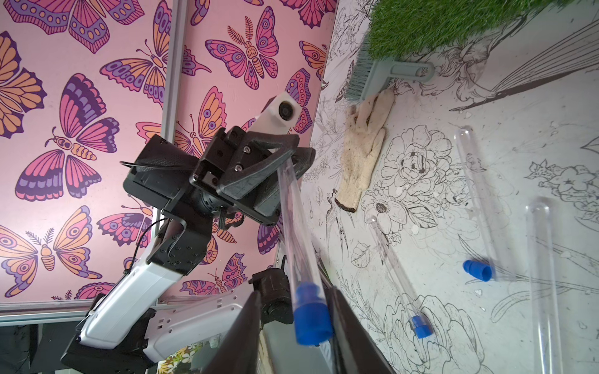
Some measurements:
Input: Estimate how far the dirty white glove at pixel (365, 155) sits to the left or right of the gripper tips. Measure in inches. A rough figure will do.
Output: Roughly 5in to the right.
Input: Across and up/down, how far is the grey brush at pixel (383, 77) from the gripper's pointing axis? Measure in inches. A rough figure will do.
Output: It's 6in to the right and 3in up.
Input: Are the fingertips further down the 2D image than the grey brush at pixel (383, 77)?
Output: Yes.
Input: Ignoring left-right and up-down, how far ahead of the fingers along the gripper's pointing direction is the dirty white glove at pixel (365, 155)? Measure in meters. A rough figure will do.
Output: 0.30m more.
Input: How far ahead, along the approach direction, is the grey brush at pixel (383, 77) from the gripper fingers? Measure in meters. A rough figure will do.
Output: I'd say 0.34m.
